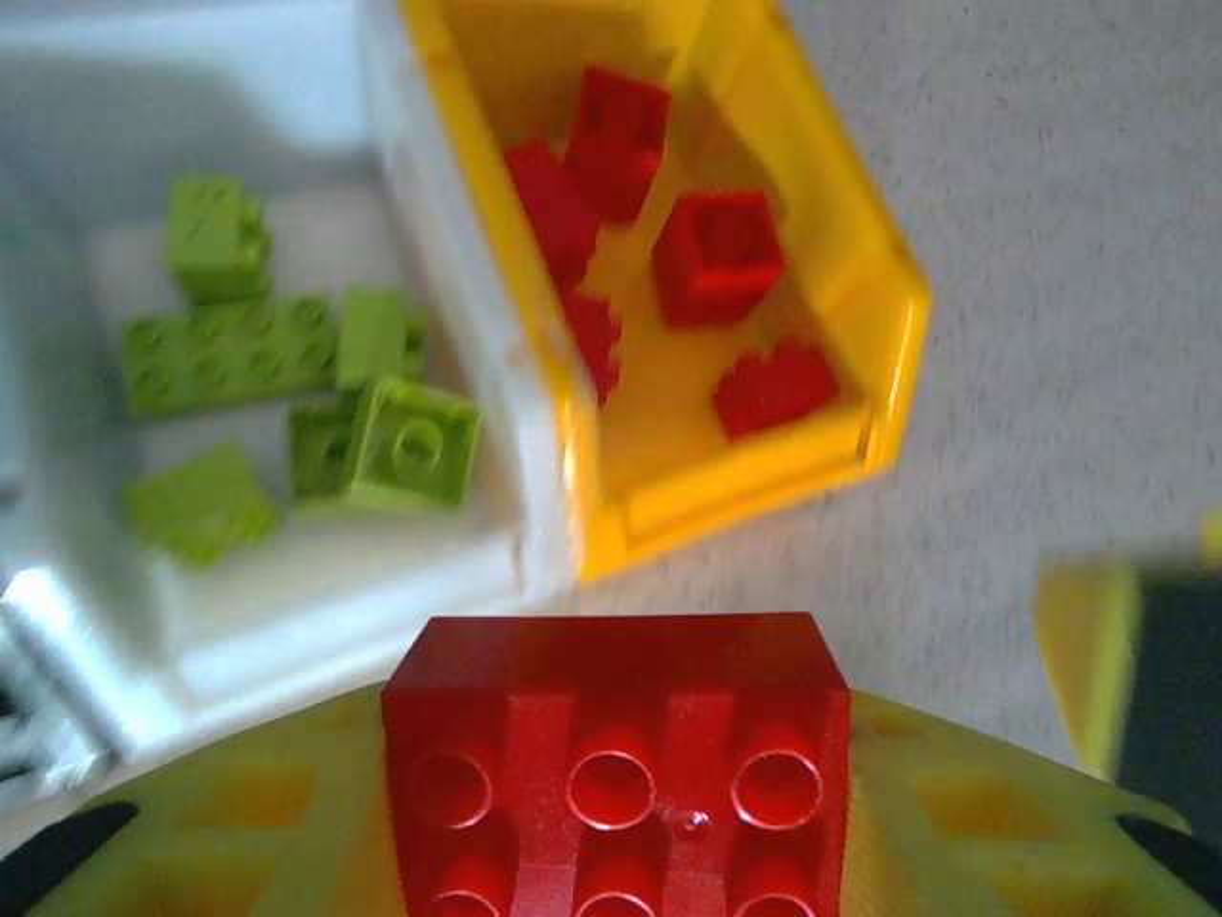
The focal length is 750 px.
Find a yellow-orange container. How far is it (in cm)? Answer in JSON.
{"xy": [659, 478], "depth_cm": 21.9}
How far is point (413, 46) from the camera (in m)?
0.203
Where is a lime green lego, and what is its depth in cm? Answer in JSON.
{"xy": [205, 507], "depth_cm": 20.0}
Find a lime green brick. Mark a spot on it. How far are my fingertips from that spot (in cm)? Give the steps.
Where the fingertips would meet: at (621, 730), depth ≈ 9.3 cm
Lime green brick: at (413, 430), depth ≈ 20.7 cm
Forward = object depth − fingertip depth = 20.7 − 9.3 = 11.4 cm
Right of the fingertips ≈ -5.6 cm
Down from the fingertips ≈ -4.2 cm
Distance = √(forward² + right² + down²) = √(11.4² + (-5.6)² + (-4.2)²) = 13.4 cm
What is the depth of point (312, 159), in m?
0.252
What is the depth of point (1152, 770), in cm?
10.6
